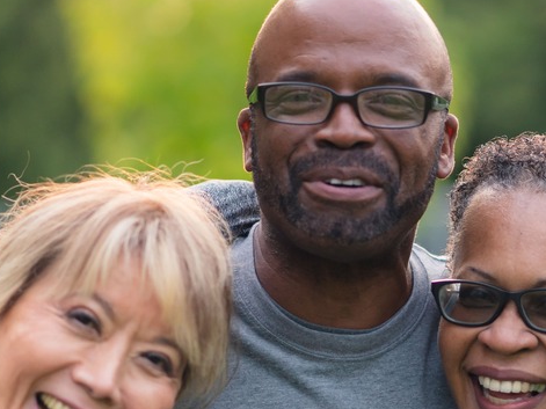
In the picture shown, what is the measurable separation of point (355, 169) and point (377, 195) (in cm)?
8

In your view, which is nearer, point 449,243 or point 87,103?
point 449,243

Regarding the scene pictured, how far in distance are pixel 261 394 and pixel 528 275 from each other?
70 cm

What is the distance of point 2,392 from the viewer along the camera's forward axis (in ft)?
9.84

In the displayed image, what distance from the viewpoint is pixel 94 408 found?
2970 mm

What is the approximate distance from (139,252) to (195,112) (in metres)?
18.1

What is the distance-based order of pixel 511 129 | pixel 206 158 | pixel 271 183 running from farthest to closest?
pixel 511 129, pixel 206 158, pixel 271 183

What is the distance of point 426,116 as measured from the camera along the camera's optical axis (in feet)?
11.5

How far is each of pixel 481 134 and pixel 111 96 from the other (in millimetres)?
14186

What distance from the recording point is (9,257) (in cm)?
309

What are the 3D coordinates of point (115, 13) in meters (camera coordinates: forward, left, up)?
(21.63, 2.31, 2.81)

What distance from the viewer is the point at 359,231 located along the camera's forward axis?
135 inches

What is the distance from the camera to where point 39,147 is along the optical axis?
36.6m

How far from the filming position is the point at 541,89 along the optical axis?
34.8 m

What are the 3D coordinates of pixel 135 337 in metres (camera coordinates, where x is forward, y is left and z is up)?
(3.01, 0.29, -0.28)

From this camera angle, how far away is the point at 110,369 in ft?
9.69

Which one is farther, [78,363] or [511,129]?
[511,129]

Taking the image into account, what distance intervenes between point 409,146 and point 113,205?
78 centimetres

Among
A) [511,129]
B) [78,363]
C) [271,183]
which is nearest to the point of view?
[78,363]

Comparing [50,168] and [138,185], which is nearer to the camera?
[138,185]

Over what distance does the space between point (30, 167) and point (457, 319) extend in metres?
33.0

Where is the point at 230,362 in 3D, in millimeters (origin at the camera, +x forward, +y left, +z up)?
(3398, 101, -372)

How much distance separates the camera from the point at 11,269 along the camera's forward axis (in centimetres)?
306
